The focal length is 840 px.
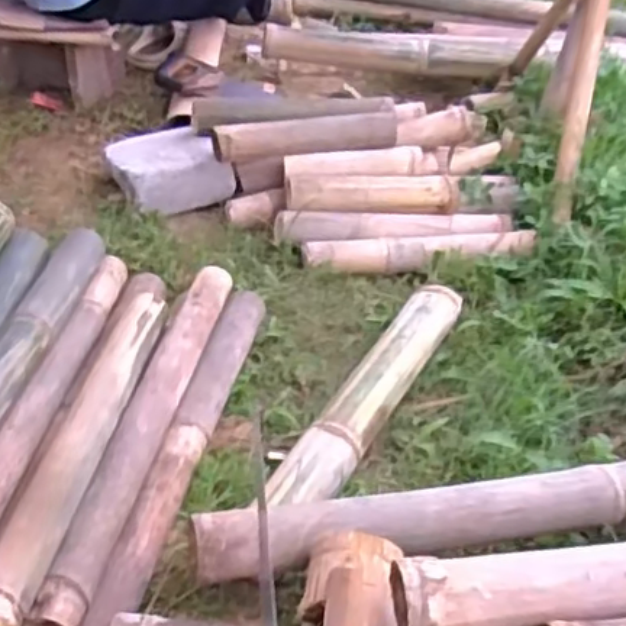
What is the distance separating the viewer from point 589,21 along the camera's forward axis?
5.401 feet

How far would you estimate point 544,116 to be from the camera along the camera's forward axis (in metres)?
1.83

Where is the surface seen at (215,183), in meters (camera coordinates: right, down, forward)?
(-0.180, -0.239, 1.549)

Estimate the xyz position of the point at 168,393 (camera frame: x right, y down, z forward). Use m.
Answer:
(-0.179, 0.100, 1.035)

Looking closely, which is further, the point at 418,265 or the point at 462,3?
the point at 462,3

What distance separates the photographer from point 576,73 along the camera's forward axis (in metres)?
1.65

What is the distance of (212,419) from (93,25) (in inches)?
43.99

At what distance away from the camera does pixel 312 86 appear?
2.27 metres

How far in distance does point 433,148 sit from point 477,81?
70.0 cm

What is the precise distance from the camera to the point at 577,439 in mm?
1156

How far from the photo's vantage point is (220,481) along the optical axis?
1.00 m

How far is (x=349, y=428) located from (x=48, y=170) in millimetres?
912

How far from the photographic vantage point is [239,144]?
1497mm

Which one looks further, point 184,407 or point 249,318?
point 249,318

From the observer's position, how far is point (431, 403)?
1.22 m

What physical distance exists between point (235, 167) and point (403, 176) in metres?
0.31

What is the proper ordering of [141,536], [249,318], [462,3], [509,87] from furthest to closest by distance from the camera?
1. [462,3]
2. [509,87]
3. [249,318]
4. [141,536]

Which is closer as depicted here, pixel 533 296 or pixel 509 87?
pixel 533 296

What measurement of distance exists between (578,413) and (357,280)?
0.44 meters

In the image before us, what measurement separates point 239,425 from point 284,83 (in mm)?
1366

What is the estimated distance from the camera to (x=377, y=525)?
87.0cm

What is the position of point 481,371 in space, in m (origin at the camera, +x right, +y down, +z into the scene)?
(0.251, 0.088, 1.252)

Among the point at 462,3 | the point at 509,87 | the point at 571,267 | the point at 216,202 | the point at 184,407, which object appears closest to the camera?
the point at 184,407
